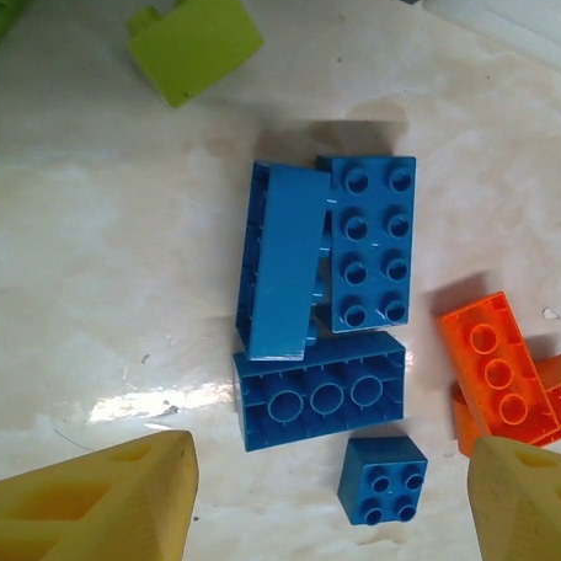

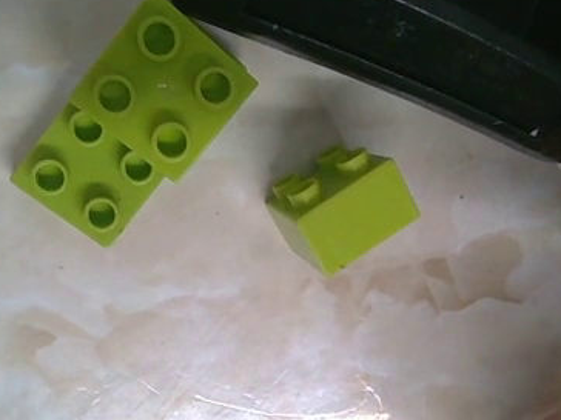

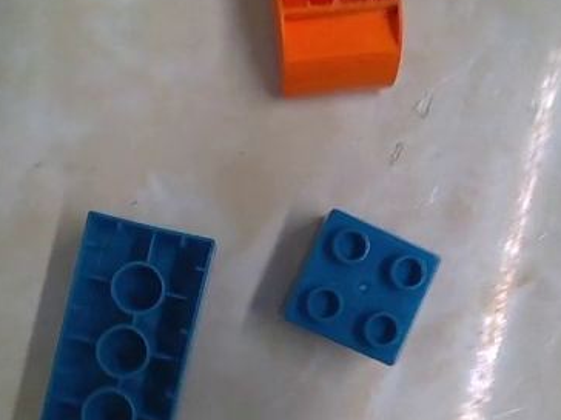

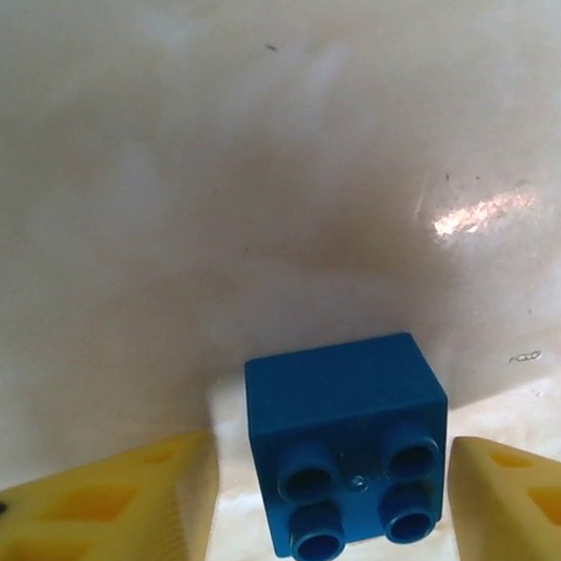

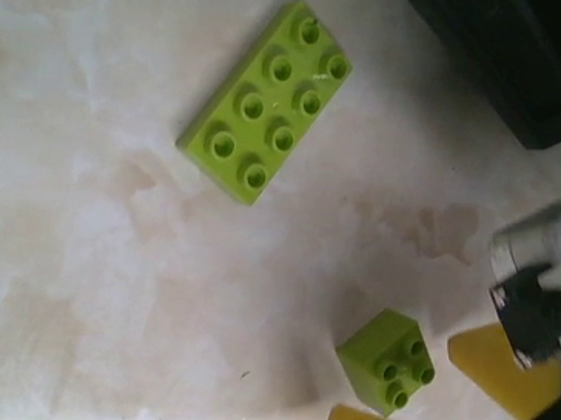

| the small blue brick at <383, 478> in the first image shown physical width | 1.5 inches |
